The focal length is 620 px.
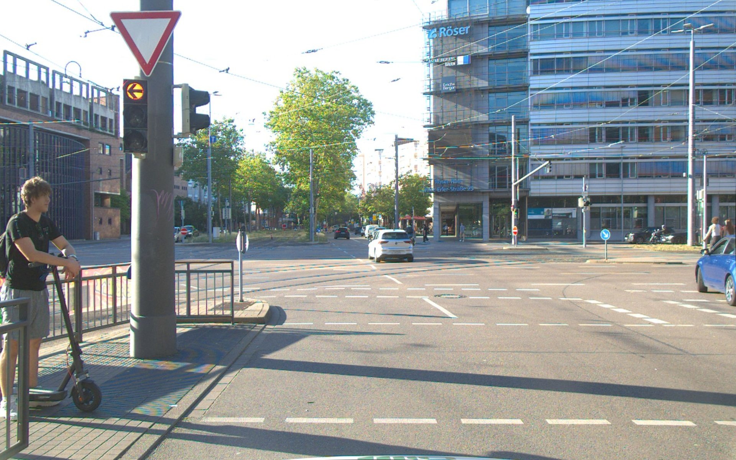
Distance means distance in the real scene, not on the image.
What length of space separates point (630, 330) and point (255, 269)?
54.7 ft

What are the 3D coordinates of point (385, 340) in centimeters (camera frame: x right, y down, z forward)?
(15, 152, 862)

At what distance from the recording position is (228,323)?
10032mm

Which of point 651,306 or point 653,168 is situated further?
point 653,168

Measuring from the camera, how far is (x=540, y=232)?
62.6 metres

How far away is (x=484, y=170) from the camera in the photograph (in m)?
63.0

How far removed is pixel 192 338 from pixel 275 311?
10.2ft

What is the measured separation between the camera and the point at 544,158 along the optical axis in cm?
6045

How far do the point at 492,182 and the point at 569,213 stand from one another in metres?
9.34

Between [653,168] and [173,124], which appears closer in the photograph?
[173,124]

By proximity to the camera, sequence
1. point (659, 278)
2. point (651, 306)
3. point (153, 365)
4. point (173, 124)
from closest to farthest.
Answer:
point (153, 365) → point (173, 124) → point (651, 306) → point (659, 278)

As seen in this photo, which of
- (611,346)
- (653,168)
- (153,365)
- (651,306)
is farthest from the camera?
(653,168)

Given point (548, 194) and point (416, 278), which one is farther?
point (548, 194)

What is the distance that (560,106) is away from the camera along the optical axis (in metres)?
65.0

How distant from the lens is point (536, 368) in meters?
6.93

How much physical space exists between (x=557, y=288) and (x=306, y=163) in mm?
54449

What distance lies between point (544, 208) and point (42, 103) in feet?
193

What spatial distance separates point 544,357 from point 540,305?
5.19 m

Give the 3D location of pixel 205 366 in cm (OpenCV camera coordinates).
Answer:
(-190, 150, 695)

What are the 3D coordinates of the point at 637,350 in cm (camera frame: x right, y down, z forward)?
(344, 154, 809)

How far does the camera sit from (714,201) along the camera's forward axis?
5924 centimetres

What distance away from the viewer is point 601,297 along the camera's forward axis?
14.1m

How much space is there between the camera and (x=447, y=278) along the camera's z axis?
18.8 meters
